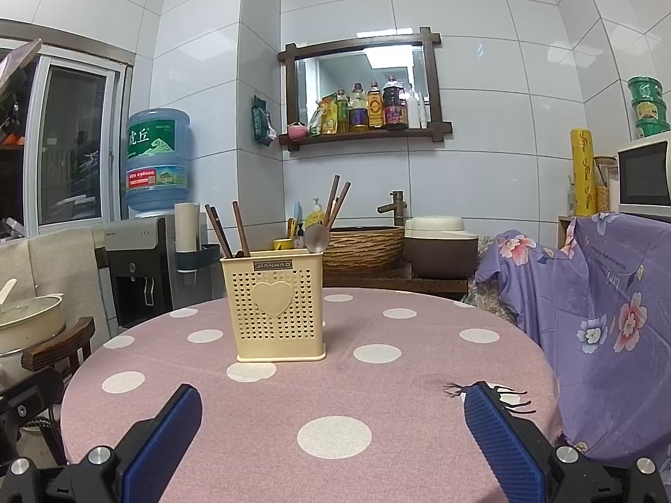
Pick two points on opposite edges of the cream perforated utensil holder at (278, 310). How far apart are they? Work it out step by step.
Physical size ≈ 13.2 cm
Edge pixels: (228, 307), (321, 304)
Size in the image = √((321 - 228)² + (307 - 304)²) = 93 px
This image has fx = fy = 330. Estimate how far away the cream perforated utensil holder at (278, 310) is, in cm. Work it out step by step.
Depth = focal length × physical size / size in the image = 330 × 13.2 / 93 = 46.8 cm
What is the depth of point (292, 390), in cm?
38.7
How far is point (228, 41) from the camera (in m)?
1.005
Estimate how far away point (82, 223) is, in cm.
98.3
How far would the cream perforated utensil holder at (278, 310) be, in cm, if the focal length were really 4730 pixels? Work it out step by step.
Depth = focal length × physical size / size in the image = 4730 × 13.2 / 93 = 671.4 cm
